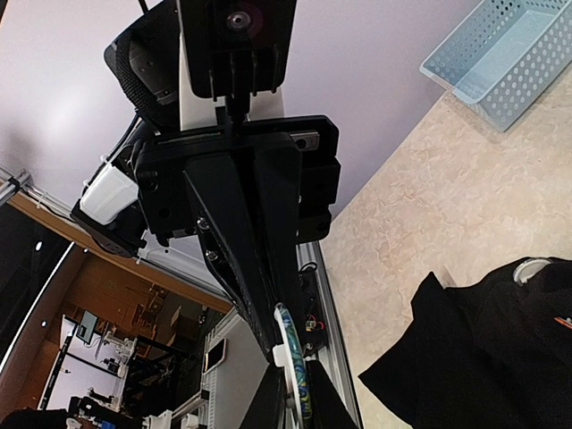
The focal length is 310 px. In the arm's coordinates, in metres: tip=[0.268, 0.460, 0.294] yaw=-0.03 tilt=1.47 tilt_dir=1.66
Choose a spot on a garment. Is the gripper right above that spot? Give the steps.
Garment: pixel (481, 359)
Going straight down, the gripper lands at: (291, 371)
Offset right in the picture ≈ 0.003 m
Offset up in the picture ≈ 0.067 m
Picture right, in the arm's axes = (cos(yaw), sin(yaw)) = (cos(-0.03), sin(-0.03)) = (1.000, -0.030)
Picture up, in the arm's axes = (-sin(yaw), cos(yaw)) = (0.030, 1.000)
Move = offset right × picture right + offset up × picture up = 0.003 × (1.000, -0.030) + 0.067 × (0.030, 1.000) = (0.005, 0.067) m
New position = tip + move = (0.268, 0.460) + (0.005, 0.067) = (0.273, 0.527) m
Length of the move = √(0.005² + 0.067²) = 0.067 m
Lined up (within 0.02 m)? 0.067 ≥ 0.02, so no
